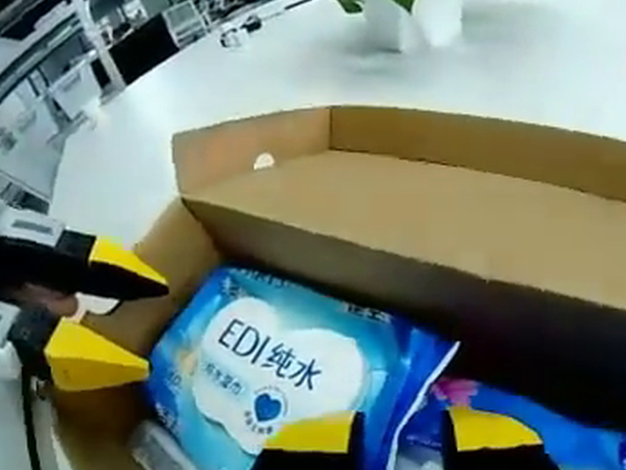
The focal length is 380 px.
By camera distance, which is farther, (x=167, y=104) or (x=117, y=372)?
(x=167, y=104)

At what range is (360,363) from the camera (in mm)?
156

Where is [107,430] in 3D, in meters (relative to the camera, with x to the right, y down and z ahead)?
(-0.134, 0.115, 0.191)

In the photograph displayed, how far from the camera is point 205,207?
0.701 feet

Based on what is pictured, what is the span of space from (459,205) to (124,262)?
6.93 inches

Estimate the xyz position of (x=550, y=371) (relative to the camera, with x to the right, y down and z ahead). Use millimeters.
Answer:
(88, 53, 119)

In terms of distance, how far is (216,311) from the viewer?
0.740 ft

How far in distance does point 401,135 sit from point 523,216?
0.447 feet

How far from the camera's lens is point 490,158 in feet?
0.766

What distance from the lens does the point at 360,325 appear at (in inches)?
6.64

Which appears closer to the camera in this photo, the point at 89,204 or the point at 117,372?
the point at 117,372

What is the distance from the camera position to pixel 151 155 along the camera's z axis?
0.583 m

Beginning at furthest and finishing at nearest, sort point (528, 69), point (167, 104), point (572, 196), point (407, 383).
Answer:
point (167, 104) → point (528, 69) → point (572, 196) → point (407, 383)

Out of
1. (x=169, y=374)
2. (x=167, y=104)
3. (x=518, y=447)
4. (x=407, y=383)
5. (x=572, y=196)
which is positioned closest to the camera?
(x=518, y=447)

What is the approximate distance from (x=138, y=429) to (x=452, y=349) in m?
0.192

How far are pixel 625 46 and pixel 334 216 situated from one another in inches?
18.90

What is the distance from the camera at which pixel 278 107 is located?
1.628 ft

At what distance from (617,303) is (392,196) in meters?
0.127

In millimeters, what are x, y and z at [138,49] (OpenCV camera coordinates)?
(-1254, -1228, 2213)

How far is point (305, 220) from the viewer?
0.563 feet

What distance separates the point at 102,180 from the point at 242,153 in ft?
1.652

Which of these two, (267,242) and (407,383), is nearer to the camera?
(407,383)

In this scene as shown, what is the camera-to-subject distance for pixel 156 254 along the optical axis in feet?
0.716
